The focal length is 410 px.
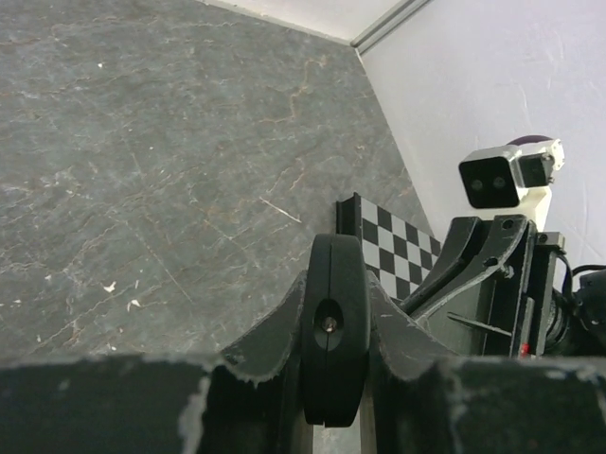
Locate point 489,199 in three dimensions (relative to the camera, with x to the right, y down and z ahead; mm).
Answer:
(141, -21, 297)

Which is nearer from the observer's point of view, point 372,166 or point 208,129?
point 208,129

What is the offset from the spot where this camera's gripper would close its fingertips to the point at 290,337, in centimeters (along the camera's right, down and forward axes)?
(-1.5, 0.4, -6.1)

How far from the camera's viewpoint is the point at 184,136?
0.48 metres

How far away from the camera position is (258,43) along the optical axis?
62.9 centimetres

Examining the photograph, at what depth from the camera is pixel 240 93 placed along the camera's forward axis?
0.57 metres

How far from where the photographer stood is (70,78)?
0.41 metres

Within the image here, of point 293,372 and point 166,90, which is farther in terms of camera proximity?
point 166,90

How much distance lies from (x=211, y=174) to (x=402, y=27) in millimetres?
565

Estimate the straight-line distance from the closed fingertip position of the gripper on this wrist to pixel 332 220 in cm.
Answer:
45.8

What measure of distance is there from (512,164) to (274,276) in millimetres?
305

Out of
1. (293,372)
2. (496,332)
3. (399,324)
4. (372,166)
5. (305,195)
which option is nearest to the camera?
(293,372)

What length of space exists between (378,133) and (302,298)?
71.8cm

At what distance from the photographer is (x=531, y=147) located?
28.0 cm

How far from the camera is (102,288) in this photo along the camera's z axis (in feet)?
1.21

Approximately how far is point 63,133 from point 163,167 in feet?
0.30

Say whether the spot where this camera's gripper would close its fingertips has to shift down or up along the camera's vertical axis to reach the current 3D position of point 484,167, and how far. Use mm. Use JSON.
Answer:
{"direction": "up", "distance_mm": 62}

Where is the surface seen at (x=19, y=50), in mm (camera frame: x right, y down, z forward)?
(-254, -159, 393)

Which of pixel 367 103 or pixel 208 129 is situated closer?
pixel 208 129

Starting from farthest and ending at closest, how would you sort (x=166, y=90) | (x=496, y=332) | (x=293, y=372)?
(x=166, y=90), (x=496, y=332), (x=293, y=372)

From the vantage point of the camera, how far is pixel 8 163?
356 mm

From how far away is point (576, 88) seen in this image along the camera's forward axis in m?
0.63

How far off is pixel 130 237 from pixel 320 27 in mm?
562

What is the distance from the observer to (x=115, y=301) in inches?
14.61

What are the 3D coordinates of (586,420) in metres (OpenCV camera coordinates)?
(0.022, 0.015, 0.029)

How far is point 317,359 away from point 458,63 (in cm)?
79.9

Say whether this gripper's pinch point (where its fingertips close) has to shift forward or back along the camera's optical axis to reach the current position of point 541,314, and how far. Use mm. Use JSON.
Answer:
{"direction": "forward", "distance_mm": 94}
